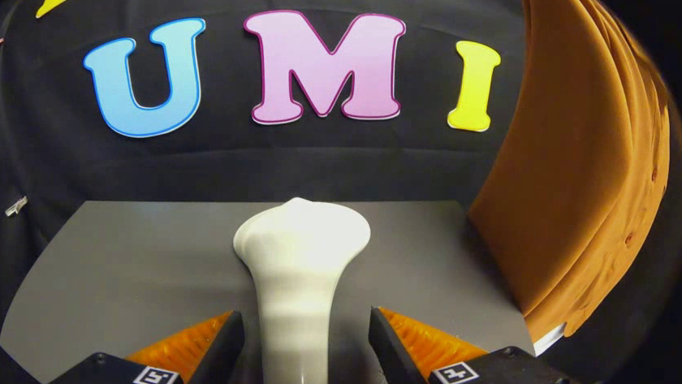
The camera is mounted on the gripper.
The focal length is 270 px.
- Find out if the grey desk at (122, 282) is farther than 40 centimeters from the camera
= No.
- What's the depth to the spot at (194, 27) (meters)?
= 0.394
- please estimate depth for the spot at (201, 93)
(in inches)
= 19.5
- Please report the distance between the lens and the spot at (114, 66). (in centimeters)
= 37.4
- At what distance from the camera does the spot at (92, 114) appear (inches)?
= 16.4
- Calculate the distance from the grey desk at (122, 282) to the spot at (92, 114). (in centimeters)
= 57.9
